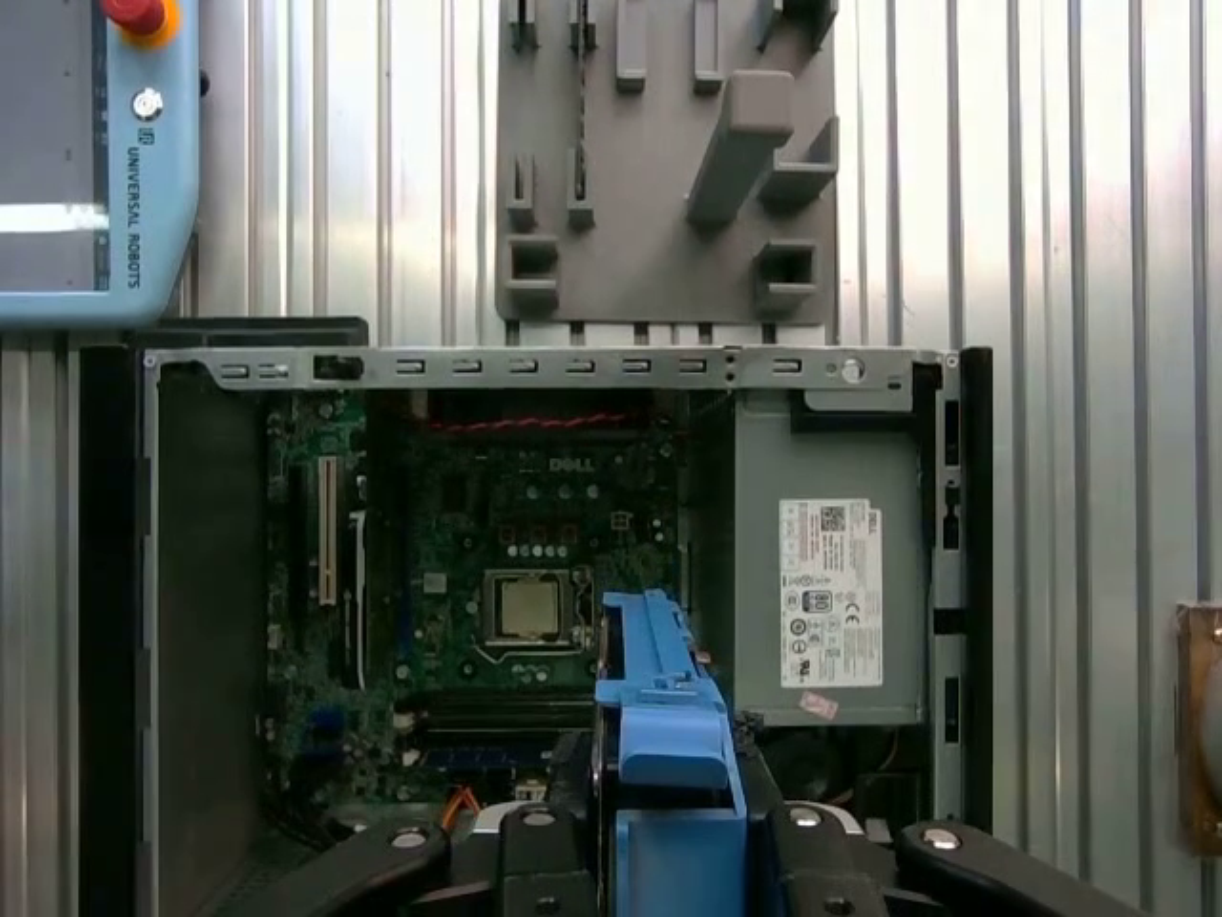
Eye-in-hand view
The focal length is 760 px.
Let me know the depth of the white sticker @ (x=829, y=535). 0.312 metres
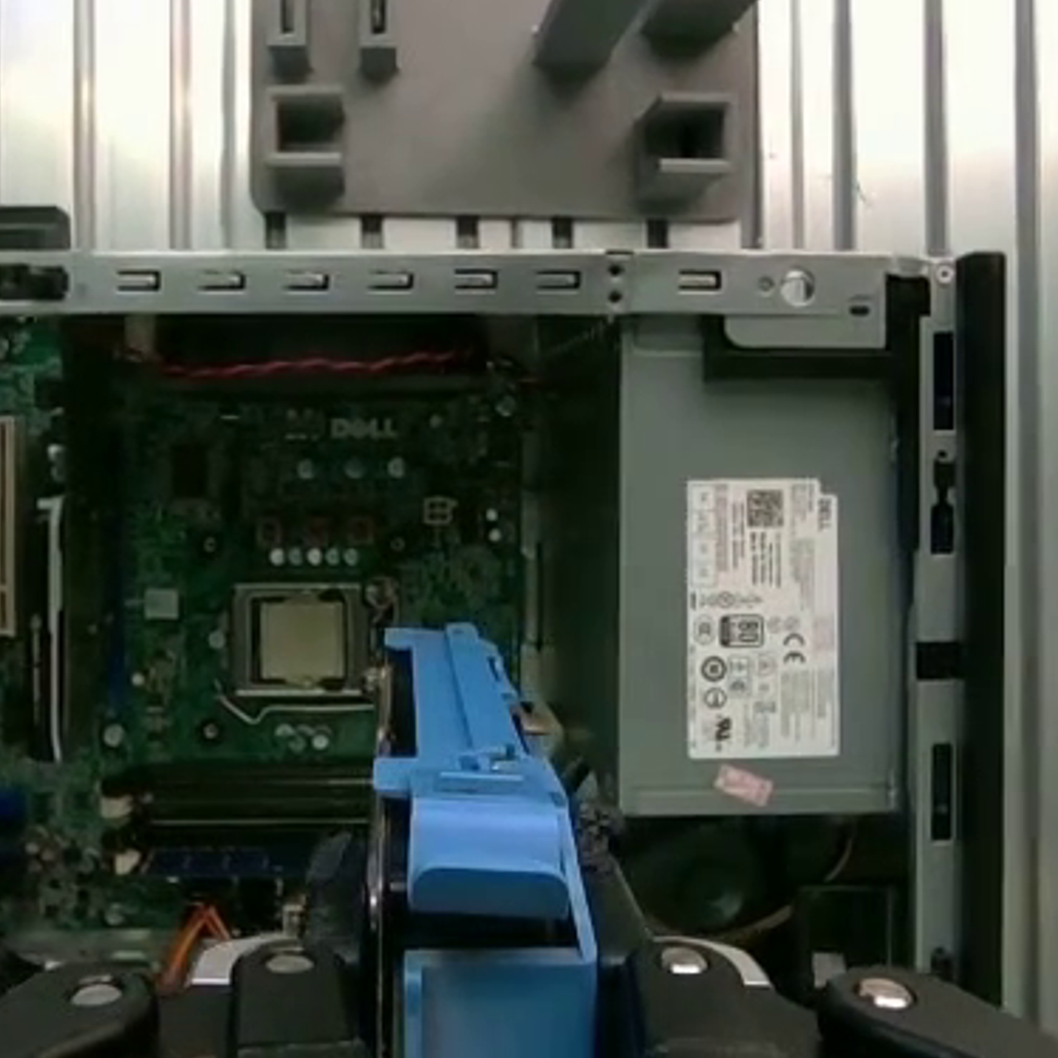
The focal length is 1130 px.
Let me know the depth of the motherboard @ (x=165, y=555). 0.447 metres
